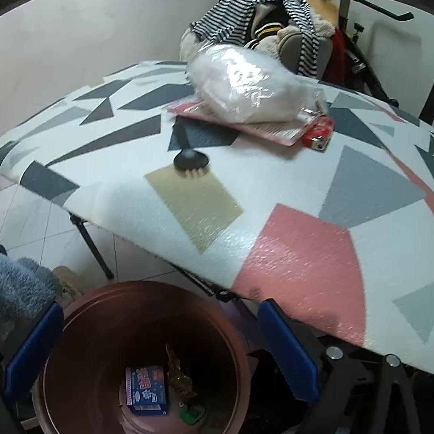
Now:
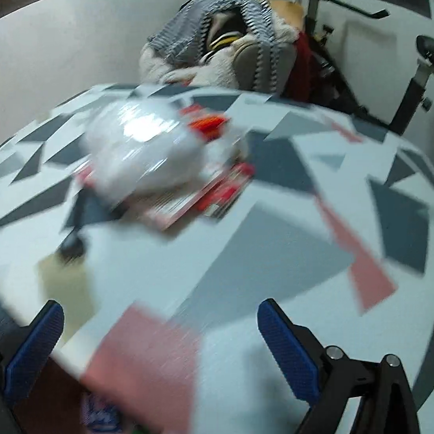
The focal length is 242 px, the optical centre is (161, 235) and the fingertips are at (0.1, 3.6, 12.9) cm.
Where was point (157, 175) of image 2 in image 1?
[275, 102]
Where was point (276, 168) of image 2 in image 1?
[348, 125]
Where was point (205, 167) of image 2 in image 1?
[300, 112]
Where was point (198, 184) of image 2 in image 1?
[298, 123]
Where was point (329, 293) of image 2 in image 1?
[417, 212]
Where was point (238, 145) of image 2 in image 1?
[318, 103]
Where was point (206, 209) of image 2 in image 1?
[311, 142]
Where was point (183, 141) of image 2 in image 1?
[291, 80]
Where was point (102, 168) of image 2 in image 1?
[217, 94]
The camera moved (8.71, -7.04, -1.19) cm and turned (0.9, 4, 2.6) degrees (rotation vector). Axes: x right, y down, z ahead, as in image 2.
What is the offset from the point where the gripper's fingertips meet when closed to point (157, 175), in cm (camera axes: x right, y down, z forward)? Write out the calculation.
Match in image 1: (275, 102)
Lens distortion: too large to triangulate
Depth by eye ~ 19.6 cm
Right of the camera = (x - centre x) * depth / focal length = (157 - 161) * 19.6 / 242 = -0.3 cm
Down from the camera = (y - centre y) * depth / focal length = (175 - 235) * 19.6 / 242 = -4.9 cm
Offset = (right, down, depth) - fingertips = (-0.3, -4.9, 19.6) - (0.1, 3.6, 12.9) = (-0.4, -8.5, 6.7) cm
Would closing now pinch that exact spot? no
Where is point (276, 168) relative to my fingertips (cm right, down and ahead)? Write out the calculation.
Match in image 1: (348, 125)
Lens distortion: too large to triangulate
Depth by eye ~ 24.9 cm
Right of the camera ~ 13.2 cm
Down from the camera ~ -7.7 cm
Offset = (right, down, depth) - fingertips = (13.2, -7.7, 24.9) - (0.1, 3.6, 12.9) = (13.1, -11.3, 12.0) cm
Would closing now pinch that exact spot? no
